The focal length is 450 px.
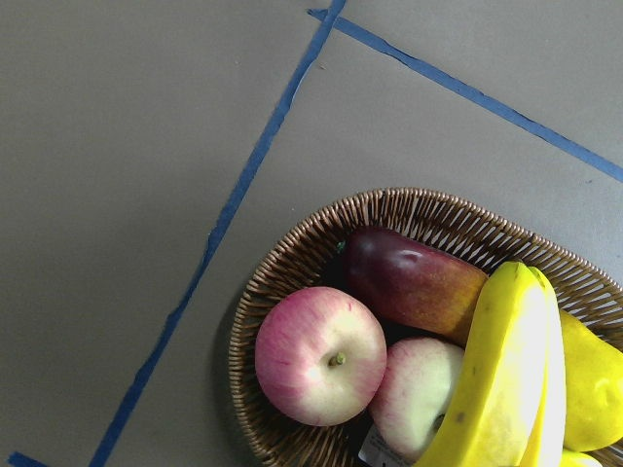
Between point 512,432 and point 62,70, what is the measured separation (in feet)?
1.241

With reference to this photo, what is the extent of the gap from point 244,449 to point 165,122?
251mm

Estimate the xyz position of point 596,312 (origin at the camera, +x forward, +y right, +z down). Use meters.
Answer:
(0.330, 0.208, 0.059)

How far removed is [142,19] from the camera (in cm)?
33.6

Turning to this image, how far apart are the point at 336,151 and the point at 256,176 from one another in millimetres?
64

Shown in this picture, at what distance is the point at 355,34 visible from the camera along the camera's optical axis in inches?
13.63

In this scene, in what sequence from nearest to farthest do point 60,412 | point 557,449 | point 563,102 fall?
point 557,449
point 60,412
point 563,102

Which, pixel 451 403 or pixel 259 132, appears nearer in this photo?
pixel 451 403

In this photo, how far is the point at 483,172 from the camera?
35.3cm

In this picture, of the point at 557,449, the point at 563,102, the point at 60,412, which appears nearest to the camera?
the point at 557,449

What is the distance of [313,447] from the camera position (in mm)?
314

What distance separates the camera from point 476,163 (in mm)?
352

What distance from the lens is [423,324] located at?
11.30 inches

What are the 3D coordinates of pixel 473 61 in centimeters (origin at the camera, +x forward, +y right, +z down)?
(35.3, 12.6, -13.4)

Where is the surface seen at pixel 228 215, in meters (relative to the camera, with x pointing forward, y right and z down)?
(0.338, -0.063, -0.012)

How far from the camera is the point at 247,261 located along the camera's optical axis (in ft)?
1.113

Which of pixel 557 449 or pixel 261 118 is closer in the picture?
pixel 557 449

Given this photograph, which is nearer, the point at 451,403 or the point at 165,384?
the point at 451,403

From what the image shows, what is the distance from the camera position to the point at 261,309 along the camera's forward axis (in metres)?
0.301

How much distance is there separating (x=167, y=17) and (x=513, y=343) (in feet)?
1.066

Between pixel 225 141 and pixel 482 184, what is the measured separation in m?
0.201

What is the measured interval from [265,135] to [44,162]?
0.163 m

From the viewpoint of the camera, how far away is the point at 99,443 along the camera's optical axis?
329mm
